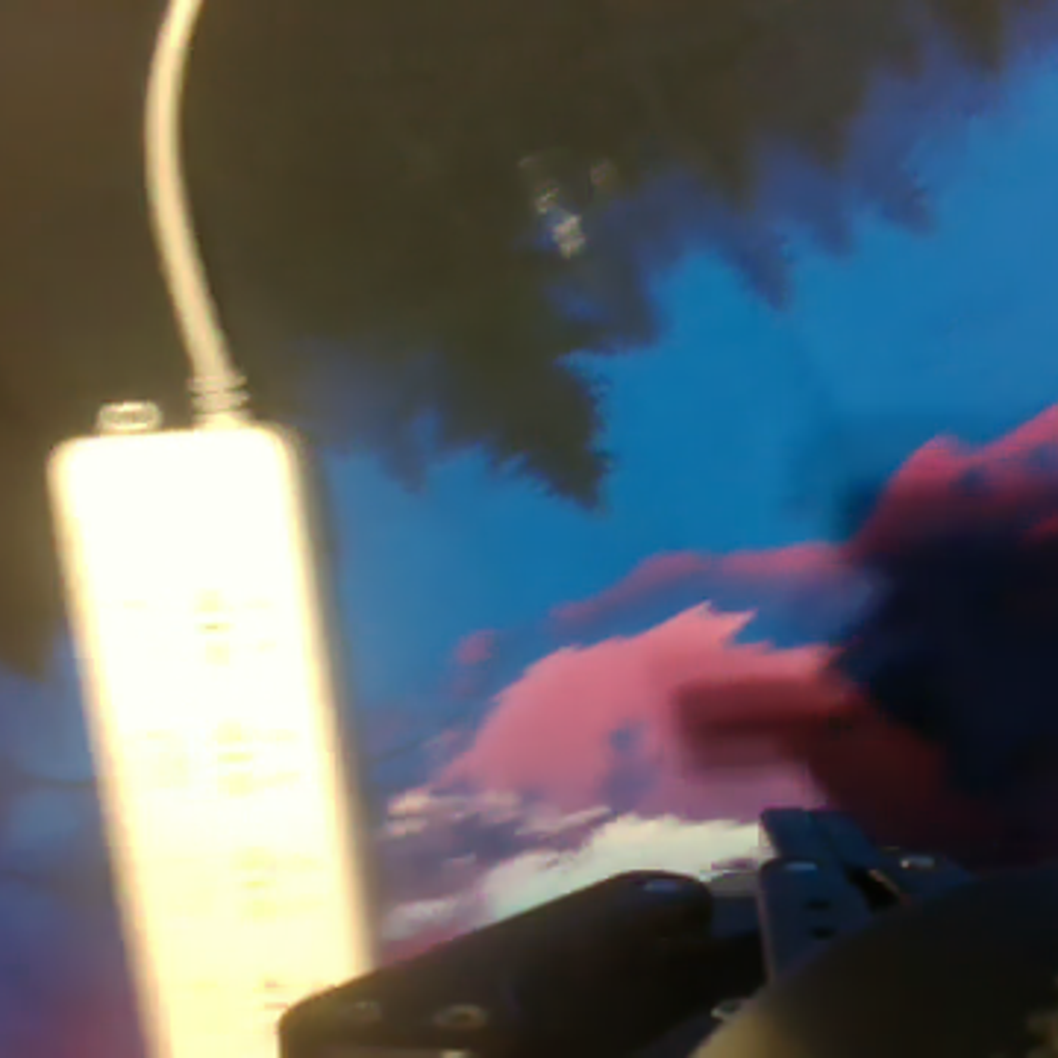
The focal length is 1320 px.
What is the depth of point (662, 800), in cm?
43.8
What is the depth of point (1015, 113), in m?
0.396
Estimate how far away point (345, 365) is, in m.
0.422
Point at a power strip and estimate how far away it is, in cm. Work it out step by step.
Location: (180, 501)
Endpoints: (97, 759), (338, 719)
Size in the image = √((338 - 97)² + (759 - 719)²) = 244 px
True size ≈ 7.7 cm
Depth = focal length · true size / size in the image = 1320 · 7.7 / 244 = 41.7 cm
